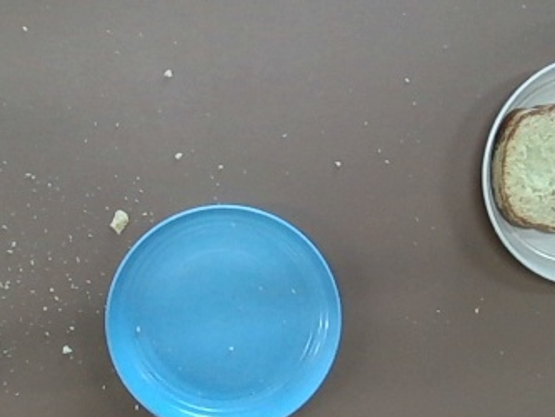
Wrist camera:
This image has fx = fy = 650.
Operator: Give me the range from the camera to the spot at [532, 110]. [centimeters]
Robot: 55.8
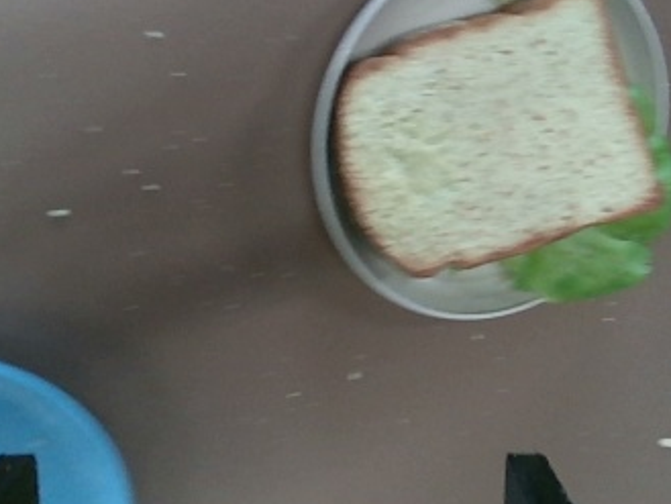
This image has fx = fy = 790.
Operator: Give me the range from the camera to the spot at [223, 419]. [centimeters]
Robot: 42.8
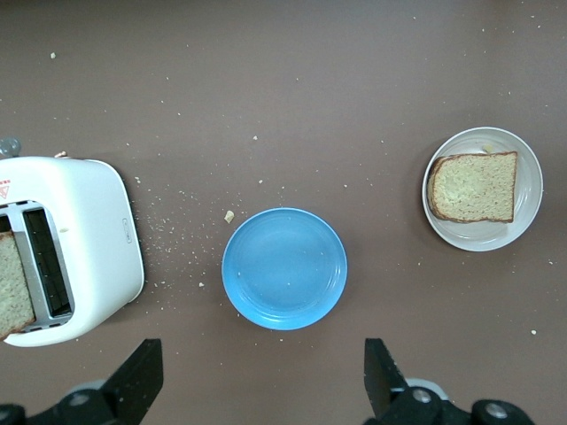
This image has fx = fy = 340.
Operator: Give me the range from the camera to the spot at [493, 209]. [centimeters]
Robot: 54.6
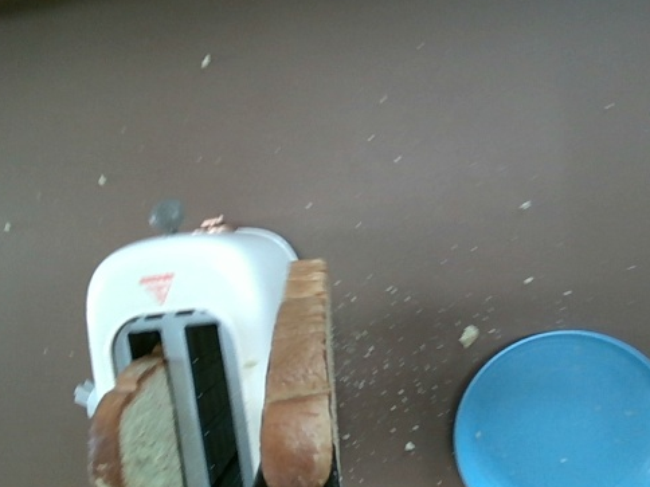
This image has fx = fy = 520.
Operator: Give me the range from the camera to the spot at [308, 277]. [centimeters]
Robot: 22.0
